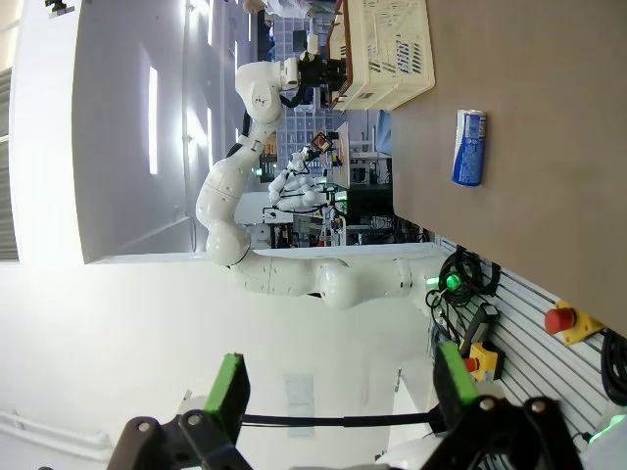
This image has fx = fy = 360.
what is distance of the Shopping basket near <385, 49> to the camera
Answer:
Roughly 72.1 centimetres from the viewpoint.
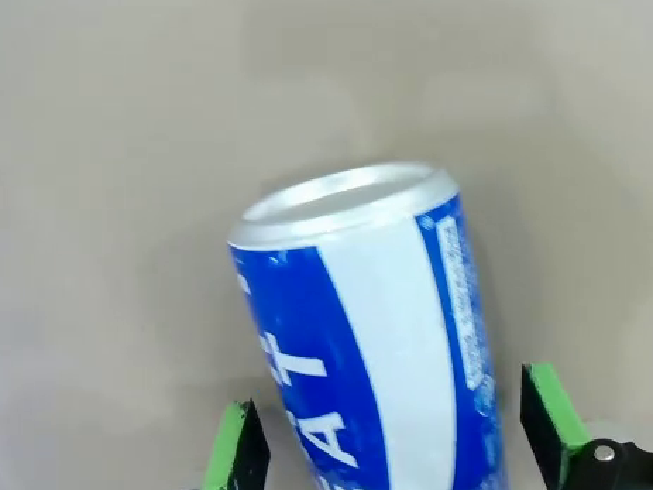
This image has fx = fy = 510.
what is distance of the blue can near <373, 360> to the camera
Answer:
Roughly 9.6 centimetres from the viewpoint.
